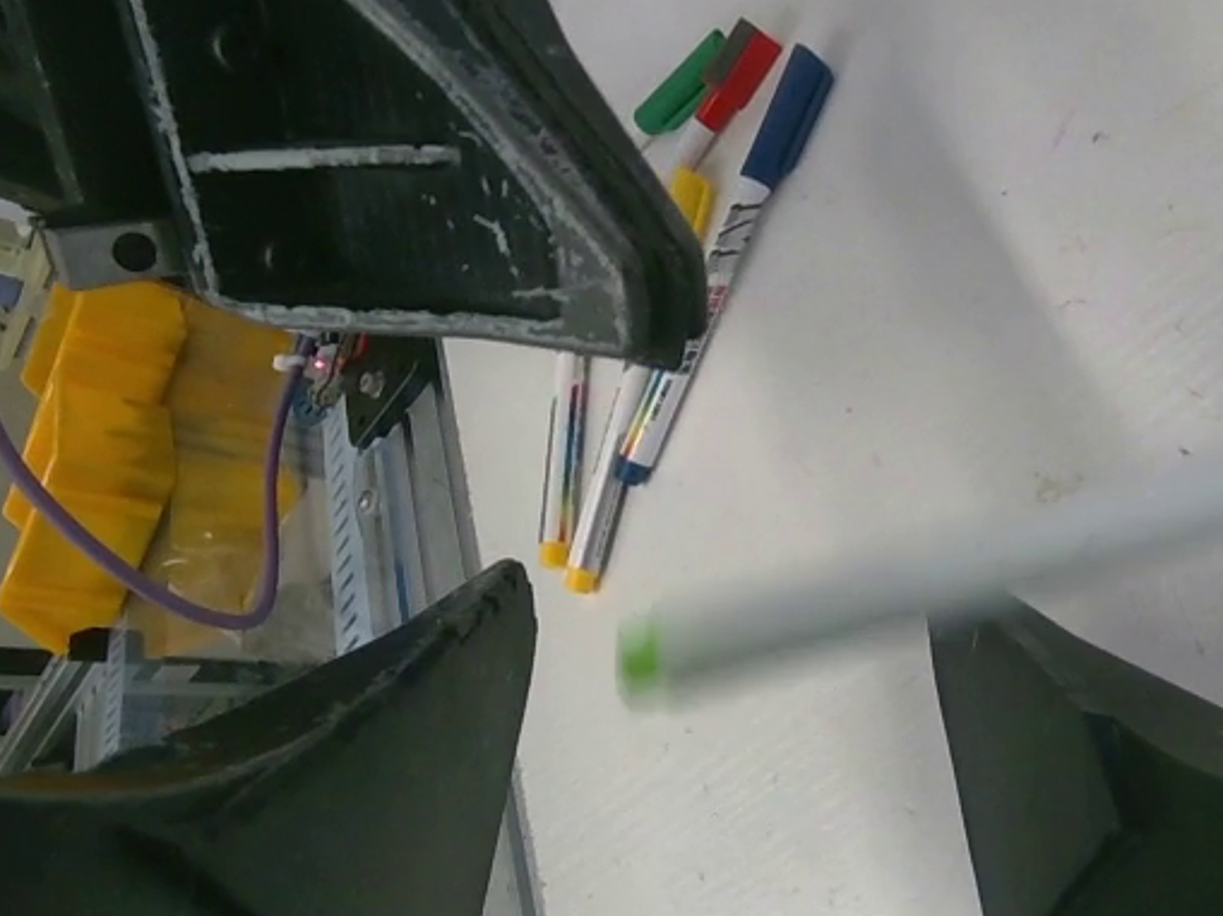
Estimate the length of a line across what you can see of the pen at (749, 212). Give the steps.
Physical size ~ 13.9 cm
Edges: (631, 485), (818, 55)
Apparent size = sqrt((818 - 631)**2 + (485 - 55)**2) = 469 px
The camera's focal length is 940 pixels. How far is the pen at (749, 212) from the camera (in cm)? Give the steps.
Depth = focal length * physical size / apparent size = 940 * 13.9 / 469 = 27.9 cm
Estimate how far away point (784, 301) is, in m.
0.270
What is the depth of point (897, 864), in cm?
20.6
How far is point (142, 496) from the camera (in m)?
0.676
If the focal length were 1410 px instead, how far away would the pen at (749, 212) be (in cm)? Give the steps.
Depth = focal length * physical size / apparent size = 1410 * 13.9 / 469 = 41.8 cm
